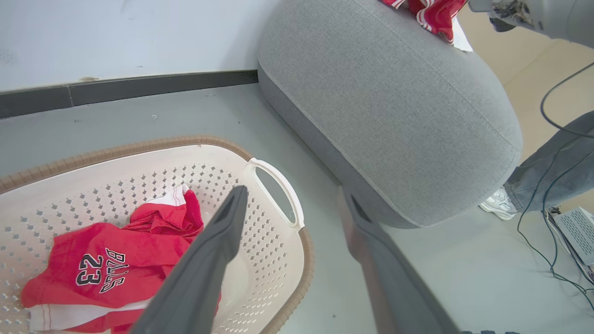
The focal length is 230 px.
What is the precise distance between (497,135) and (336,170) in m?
0.310

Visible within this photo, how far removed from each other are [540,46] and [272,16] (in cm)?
188.8

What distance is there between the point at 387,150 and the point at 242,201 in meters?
0.388

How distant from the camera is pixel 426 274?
576 millimetres

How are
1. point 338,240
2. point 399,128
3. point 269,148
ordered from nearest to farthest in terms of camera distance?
1. point 399,128
2. point 338,240
3. point 269,148

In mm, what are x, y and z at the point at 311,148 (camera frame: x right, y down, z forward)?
(39, -34, 592)

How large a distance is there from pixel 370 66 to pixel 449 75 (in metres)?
0.127

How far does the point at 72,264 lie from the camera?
0.247 meters

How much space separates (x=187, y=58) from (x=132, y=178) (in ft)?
1.087

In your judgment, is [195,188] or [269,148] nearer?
[195,188]

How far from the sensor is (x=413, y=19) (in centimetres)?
40.1

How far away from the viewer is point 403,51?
0.375m

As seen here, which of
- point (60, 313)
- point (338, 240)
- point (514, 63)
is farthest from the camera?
point (514, 63)

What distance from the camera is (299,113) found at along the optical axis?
53.9cm

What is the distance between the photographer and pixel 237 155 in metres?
0.316

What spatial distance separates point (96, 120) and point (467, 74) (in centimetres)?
65.5

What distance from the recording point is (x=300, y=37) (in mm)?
460

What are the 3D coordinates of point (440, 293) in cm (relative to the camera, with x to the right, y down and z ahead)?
(36.5, 33.5, 56.4)

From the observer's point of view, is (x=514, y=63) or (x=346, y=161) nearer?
(x=346, y=161)

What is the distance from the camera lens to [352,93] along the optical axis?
0.430m

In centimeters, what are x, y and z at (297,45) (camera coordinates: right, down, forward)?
(0.3, -24.0, 46.8)

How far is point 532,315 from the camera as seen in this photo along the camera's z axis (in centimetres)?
71.5

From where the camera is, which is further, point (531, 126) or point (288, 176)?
point (531, 126)
